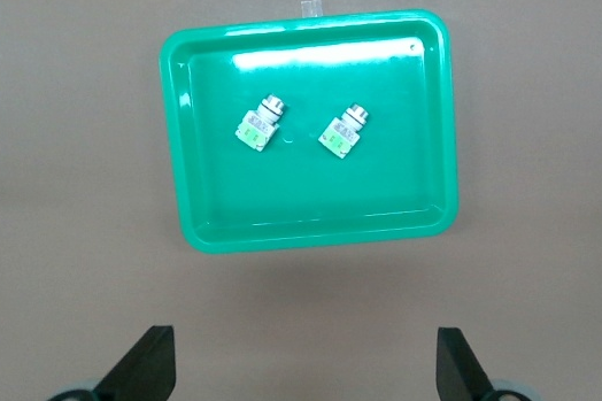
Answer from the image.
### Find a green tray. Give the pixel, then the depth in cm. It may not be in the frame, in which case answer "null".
column 309, row 233, 54 cm

